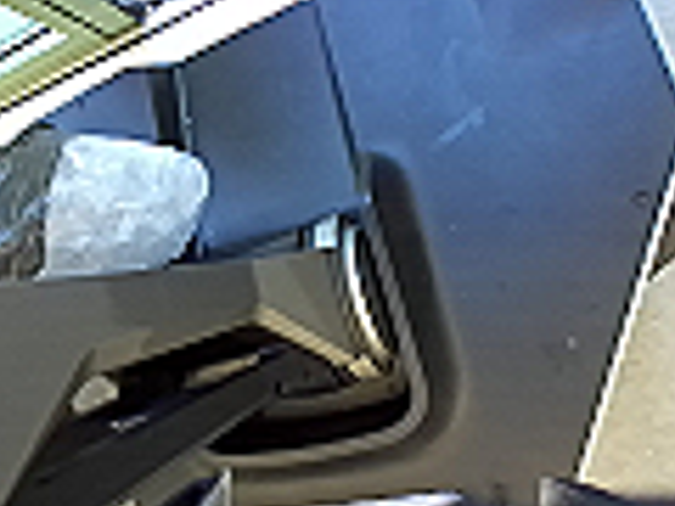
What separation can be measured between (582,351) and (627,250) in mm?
73

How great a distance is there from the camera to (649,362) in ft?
1.969

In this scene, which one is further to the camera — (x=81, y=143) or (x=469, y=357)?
(x=469, y=357)

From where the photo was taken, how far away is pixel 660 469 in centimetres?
59.4

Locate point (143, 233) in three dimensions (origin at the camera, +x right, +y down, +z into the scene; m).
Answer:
(-0.119, -0.012, 0.306)

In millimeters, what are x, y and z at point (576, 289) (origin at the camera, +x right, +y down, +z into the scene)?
(162, 25, 350)

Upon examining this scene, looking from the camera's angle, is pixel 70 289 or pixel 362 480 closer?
pixel 70 289

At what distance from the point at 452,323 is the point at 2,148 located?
1.005 feet

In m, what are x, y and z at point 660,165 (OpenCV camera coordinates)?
(0.212, -0.057, 0.342)

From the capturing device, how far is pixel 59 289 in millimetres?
144

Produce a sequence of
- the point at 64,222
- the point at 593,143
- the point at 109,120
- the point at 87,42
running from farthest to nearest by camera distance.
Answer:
the point at 87,42 > the point at 109,120 > the point at 593,143 > the point at 64,222

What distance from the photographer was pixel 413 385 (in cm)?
35.3

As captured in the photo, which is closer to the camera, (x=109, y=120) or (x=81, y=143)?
(x=81, y=143)

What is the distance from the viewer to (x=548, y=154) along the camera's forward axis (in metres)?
0.368

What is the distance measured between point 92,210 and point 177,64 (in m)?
0.354

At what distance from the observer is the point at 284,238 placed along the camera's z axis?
356mm

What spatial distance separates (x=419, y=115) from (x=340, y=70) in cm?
8.8

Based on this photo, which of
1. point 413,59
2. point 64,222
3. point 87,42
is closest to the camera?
point 64,222

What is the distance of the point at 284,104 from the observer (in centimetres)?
49.3

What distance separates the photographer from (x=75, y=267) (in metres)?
0.273

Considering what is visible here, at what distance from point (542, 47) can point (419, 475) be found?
0.324 meters

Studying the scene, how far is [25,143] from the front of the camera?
0.278 metres

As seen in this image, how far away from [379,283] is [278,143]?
0.198 meters
